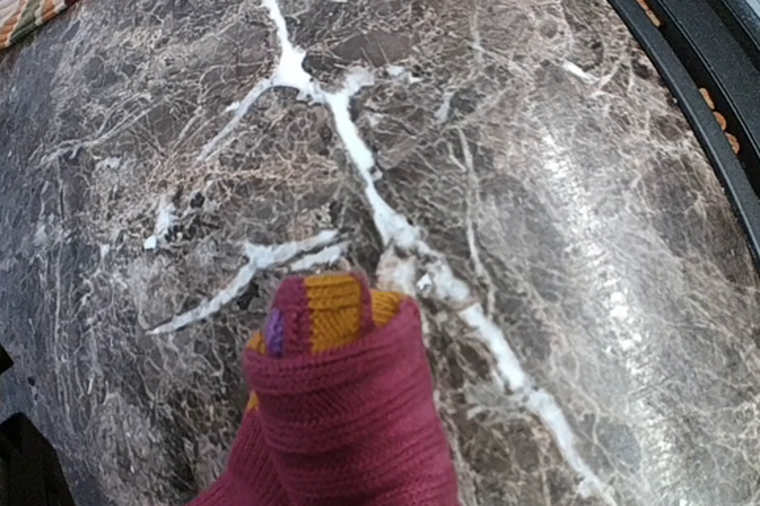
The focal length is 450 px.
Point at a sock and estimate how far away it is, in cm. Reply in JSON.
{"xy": [339, 380], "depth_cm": 8.1}
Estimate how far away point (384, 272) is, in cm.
11.9
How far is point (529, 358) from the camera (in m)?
0.109
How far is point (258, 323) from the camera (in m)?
0.123
